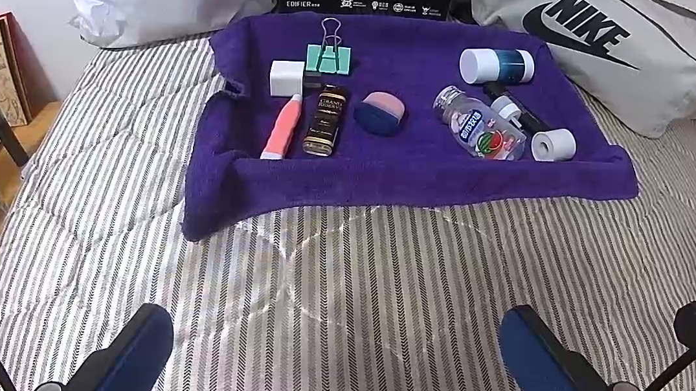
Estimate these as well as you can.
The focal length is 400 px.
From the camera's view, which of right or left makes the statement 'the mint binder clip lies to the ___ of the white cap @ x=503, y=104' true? left
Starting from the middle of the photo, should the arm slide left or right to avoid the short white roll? left
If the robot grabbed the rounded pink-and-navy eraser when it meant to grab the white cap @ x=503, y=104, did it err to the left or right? left
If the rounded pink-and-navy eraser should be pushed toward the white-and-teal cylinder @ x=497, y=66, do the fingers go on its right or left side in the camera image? left
